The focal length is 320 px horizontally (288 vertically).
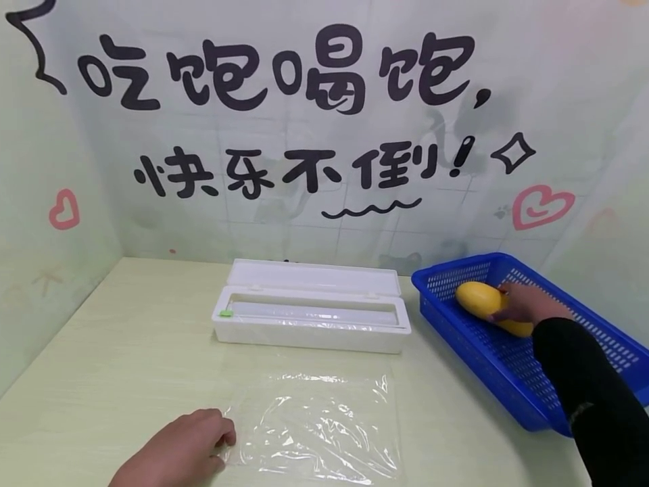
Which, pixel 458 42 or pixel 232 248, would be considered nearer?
pixel 458 42

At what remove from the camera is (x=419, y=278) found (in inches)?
25.19

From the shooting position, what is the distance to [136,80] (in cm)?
49.5

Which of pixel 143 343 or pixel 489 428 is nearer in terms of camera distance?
pixel 489 428

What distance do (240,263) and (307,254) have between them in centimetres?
16.1

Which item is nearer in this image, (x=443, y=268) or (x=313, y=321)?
(x=313, y=321)

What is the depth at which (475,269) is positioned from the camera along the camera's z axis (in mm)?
715

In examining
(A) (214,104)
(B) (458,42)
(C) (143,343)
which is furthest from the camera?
(C) (143,343)

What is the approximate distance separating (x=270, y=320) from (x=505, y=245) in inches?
21.15

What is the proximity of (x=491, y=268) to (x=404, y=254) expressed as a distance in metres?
0.189

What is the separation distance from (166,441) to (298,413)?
20.0 cm

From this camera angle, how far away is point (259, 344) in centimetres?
55.3

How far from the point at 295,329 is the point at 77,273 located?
1.482 ft

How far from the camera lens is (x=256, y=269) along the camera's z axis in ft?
2.137

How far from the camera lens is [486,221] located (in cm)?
68.8

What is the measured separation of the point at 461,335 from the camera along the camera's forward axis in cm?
54.2

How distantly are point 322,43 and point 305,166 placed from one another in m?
0.214

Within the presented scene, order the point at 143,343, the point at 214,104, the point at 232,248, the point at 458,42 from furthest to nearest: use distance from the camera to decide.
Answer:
the point at 232,248 > the point at 143,343 > the point at 214,104 > the point at 458,42

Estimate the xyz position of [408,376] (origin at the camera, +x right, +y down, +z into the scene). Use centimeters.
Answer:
(14.6, 25.6, 56.9)

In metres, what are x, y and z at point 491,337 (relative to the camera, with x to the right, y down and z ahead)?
(0.329, 0.204, 0.649)

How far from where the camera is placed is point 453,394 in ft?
1.784

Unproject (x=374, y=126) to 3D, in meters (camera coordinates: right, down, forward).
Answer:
(0.085, -0.219, 0.551)

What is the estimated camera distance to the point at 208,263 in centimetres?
78.0
